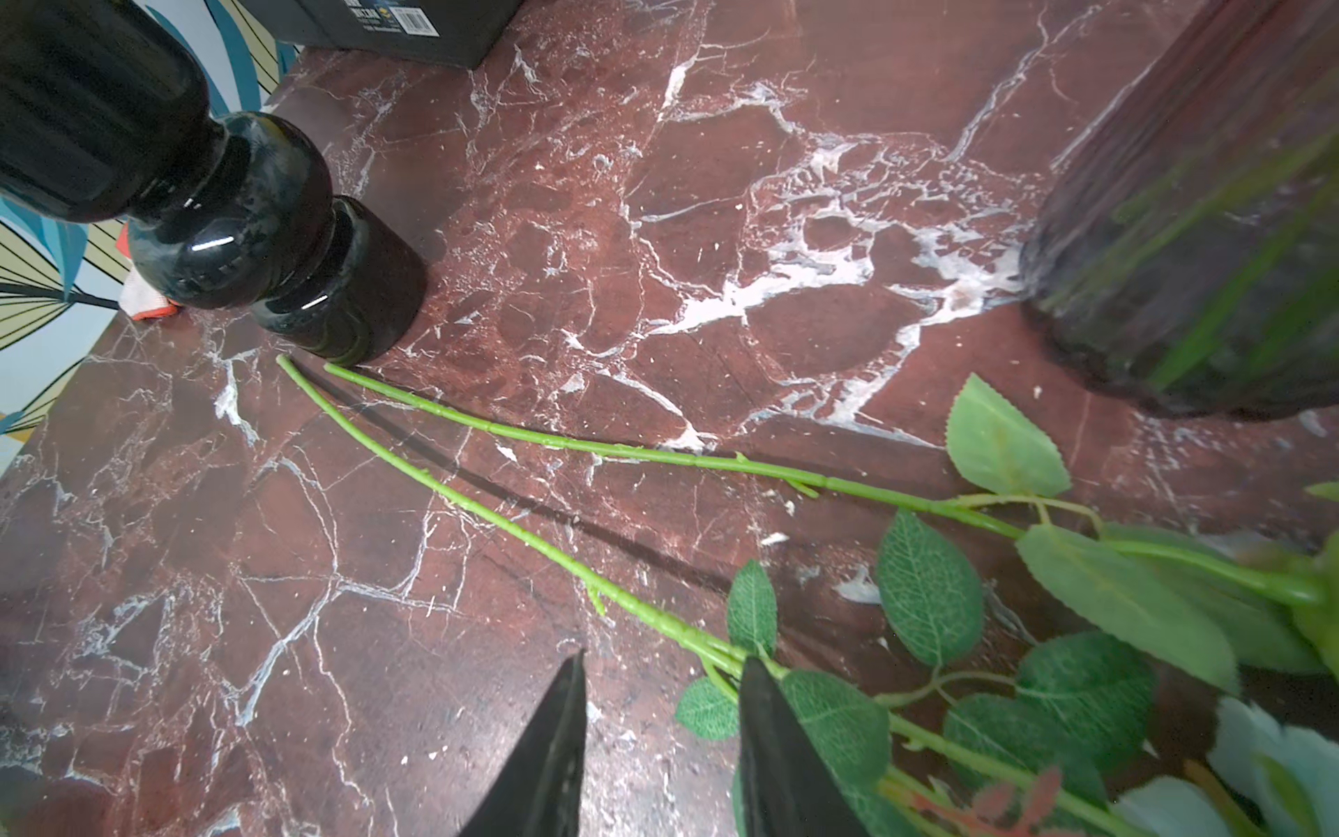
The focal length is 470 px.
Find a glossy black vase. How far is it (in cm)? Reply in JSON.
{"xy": [244, 231], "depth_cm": 22.5}
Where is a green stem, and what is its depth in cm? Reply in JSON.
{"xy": [621, 451], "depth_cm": 22.6}
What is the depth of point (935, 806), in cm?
12.7
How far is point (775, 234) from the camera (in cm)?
24.7
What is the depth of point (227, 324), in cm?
37.5
